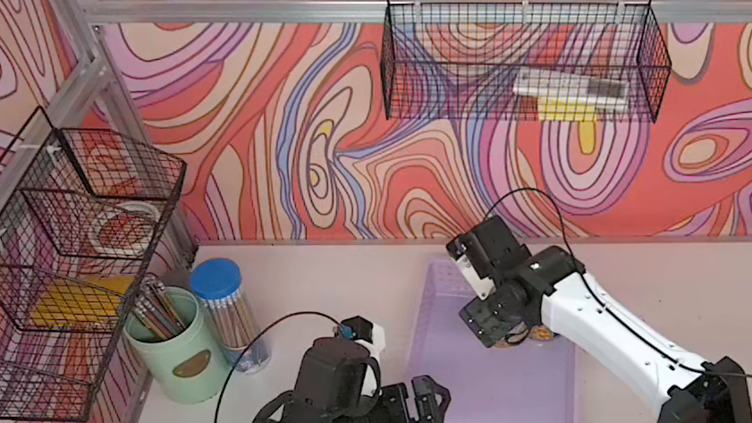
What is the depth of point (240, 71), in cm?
100.0
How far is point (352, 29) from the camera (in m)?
0.954
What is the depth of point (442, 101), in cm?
104.1
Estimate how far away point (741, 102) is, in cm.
103.8
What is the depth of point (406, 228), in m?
1.248
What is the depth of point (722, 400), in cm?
64.7
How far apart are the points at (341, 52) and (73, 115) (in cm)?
37.3
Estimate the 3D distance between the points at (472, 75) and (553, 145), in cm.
18.3
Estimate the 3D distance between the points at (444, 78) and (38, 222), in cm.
58.8
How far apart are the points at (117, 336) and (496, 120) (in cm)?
65.1
